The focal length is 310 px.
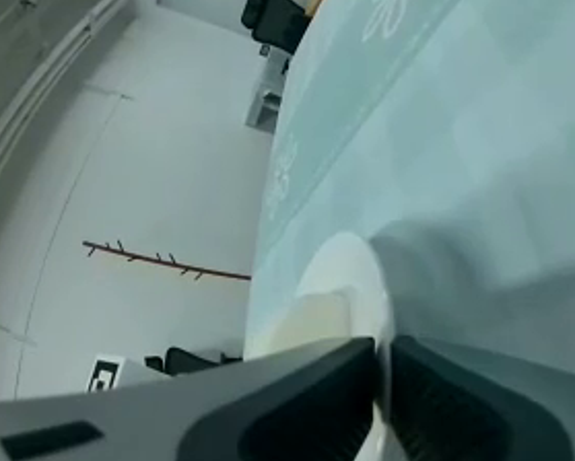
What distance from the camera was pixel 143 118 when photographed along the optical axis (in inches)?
115.89

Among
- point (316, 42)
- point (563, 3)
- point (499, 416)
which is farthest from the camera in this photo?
point (316, 42)

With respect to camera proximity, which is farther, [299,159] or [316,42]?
[316,42]

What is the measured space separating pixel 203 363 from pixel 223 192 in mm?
1500

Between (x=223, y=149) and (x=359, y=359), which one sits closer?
(x=359, y=359)

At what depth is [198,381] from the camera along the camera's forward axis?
0.080 meters

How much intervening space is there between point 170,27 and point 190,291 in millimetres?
3068

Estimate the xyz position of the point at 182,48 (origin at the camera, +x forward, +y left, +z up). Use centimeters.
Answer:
(331.9, 132.3, 205.2)

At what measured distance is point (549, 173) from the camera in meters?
0.082

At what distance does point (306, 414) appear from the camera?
3.01 inches

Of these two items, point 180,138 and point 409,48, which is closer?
point 409,48

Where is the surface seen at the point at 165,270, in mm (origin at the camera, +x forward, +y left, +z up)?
(2568, 979, -329)

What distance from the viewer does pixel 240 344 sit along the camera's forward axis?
2528mm

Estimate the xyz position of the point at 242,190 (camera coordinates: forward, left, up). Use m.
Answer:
(2.991, 0.433, 0.373)

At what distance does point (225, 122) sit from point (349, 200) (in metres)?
3.201

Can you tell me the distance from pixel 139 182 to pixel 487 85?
9.857 feet

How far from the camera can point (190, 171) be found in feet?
9.541

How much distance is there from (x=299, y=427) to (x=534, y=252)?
9.1cm

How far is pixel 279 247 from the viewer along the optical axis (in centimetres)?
44.0

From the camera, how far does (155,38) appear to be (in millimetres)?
3269

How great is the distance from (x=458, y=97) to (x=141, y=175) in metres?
3.005

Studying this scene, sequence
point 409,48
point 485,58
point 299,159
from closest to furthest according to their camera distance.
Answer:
point 485,58
point 409,48
point 299,159

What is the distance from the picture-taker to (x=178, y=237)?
2.692 m
